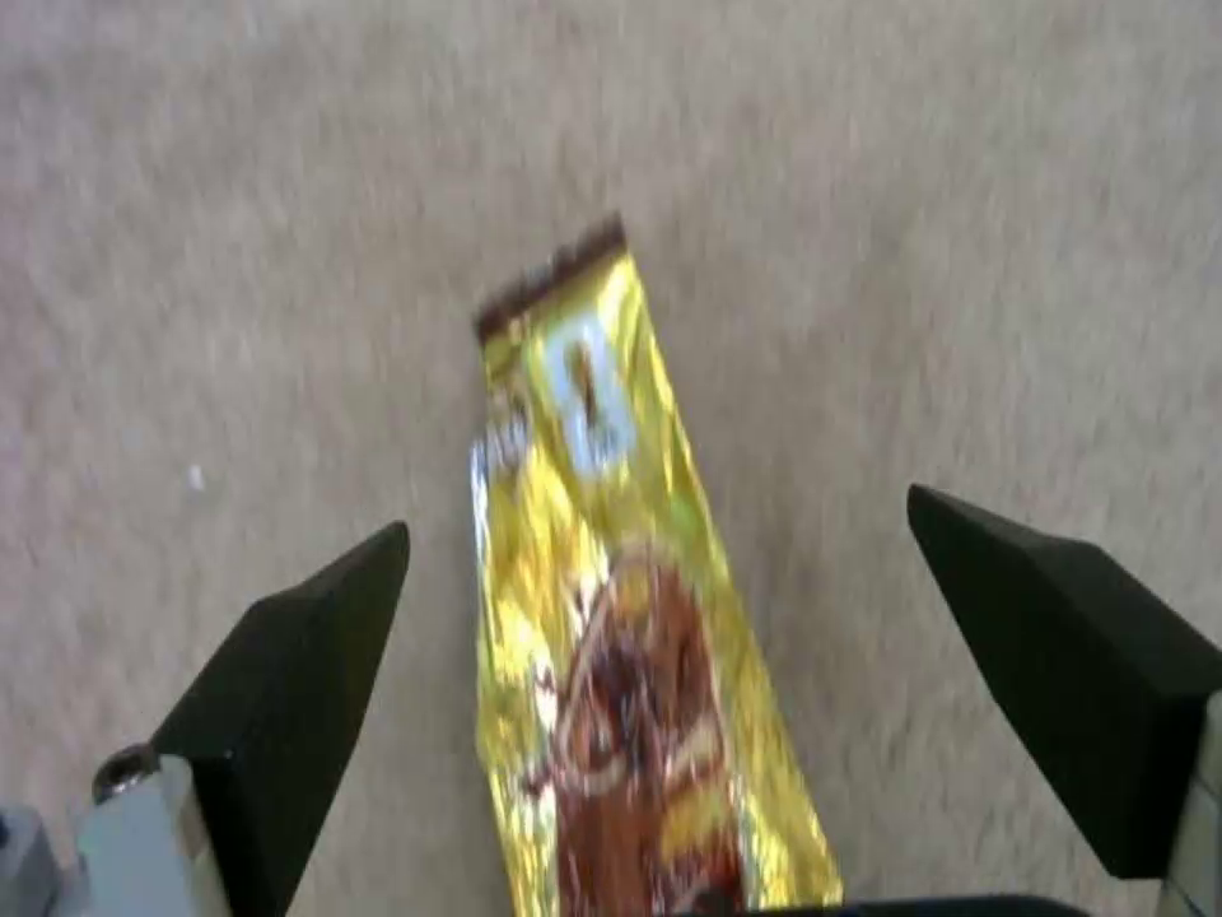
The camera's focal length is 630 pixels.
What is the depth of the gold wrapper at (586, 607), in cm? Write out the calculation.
True size ≈ 6.5 cm
Edge pixels: (478, 644), (727, 561)
Size in pixels = √((727 - 478)² + (644 - 561)²) = 262 px
Distance from the camera = focal length · true size / size in pixels = 630 · 6.5 / 262 = 15.6 cm
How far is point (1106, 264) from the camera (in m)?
0.214
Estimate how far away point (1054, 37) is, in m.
0.244
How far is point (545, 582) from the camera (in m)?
0.156
